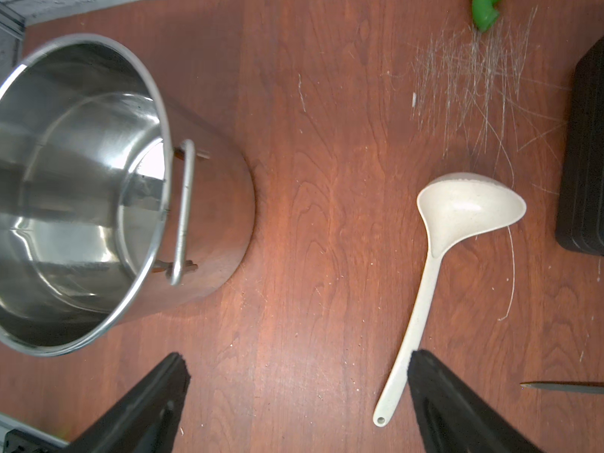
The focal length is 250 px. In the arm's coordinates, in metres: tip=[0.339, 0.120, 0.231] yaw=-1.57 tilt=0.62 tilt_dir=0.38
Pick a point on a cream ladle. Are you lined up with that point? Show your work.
Cream ladle: pixel (467, 205)
Where the gripper would land if it went straight down: (347, 287)
Error right in the picture ~ 0.117 m
Error up in the picture ~ 0.084 m
Picture right, in the arm's axes = (cos(yaw), sin(yaw)) = (cos(-1.57), sin(-1.57)) = (0.001, -1.000)
Picture up, in the arm's axes = (-sin(yaw), cos(yaw)) = (1.000, 0.001)
Move = error right * picture right + error up * picture up = 0.117 * (0.001, -1.000) + 0.084 * (1.000, 0.001) = (0.084, -0.117) m
Goal = tip + move = (0.339, 0.120) + (0.084, -0.117) = (0.423, 0.003) m
Length of the move = sqrt(0.084**2 + (-0.117)**2) = 0.144 m
Lined up (within 0.02 m)? 0.144 >= 0.02, so no
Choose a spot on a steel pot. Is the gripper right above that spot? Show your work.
Steel pot: pixel (67, 236)
Where the gripper would land if it went straight down: (347, 287)
Error right in the picture ~ -0.370 m
Error up in the picture ~ 0.054 m
Picture right, in the arm's axes = (cos(yaw), sin(yaw)) = (cos(-1.57), sin(-1.57)) = (0.001, -1.000)
Picture up, in the arm's axes = (-sin(yaw), cos(yaw)) = (1.000, 0.001)
Move = error right * picture right + error up * picture up = -0.370 * (0.001, -1.000) + 0.054 * (1.000, 0.001) = (0.054, 0.370) m
Goal = tip + move = (0.339, 0.120) + (0.054, 0.370) = (0.393, 0.490) m
Length of the move = sqrt(0.054**2 + 0.370**2) = 0.374 m
Lined up (within 0.02 m)? 0.374 >= 0.02, so no
